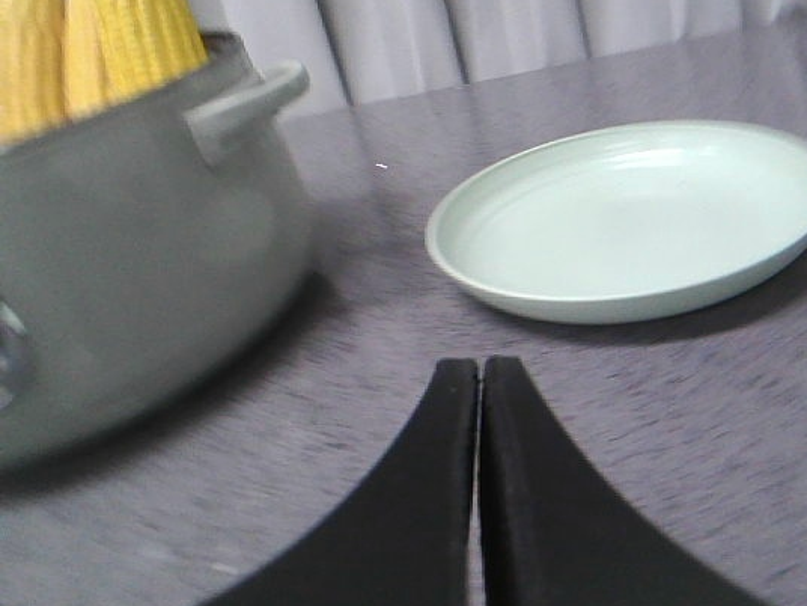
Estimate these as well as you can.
After the wrist spins the camera 360 degrees about its viewing axis, where does the white plate located at (x=648, y=220) appear, left or right?
=> right
Starting from the middle of the photo, should the arm slide right or left to avoid the white plate located at (x=648, y=220)?
=> left
Suppose a hand presses on the camera-view right side of the corn and shoves it sideways; will the corn go away from the gripper or toward the gripper?
=> away from the gripper
